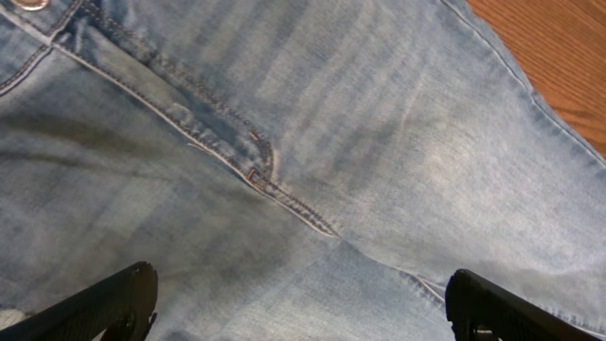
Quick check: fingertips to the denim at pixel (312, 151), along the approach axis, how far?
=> Around 14.5 cm forward.
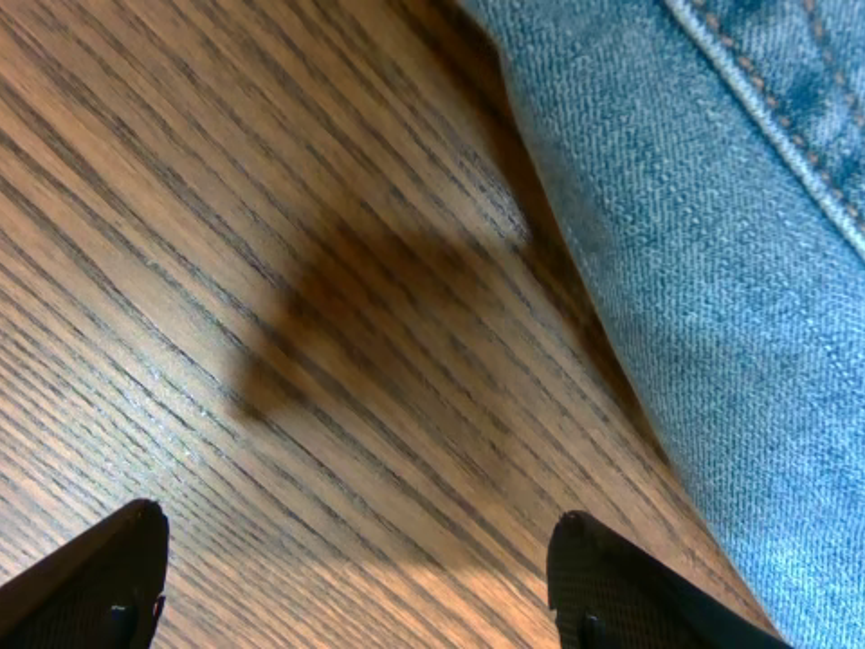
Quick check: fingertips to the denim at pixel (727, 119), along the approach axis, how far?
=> Around 2.1 cm forward.
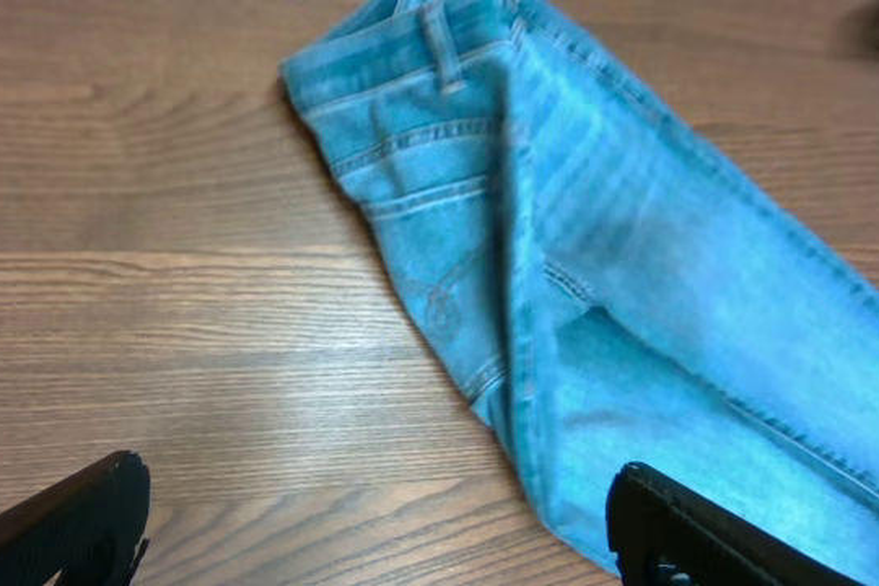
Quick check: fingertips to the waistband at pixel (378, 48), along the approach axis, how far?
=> Around 32.2 cm forward.
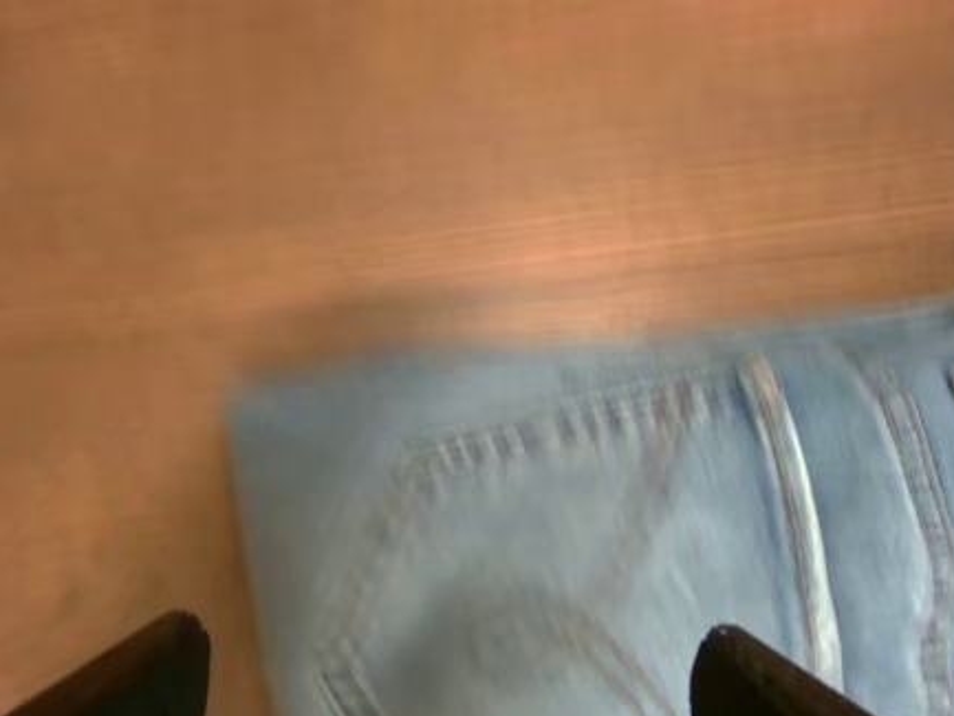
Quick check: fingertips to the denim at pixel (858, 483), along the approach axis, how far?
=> Around 15.3 cm forward.
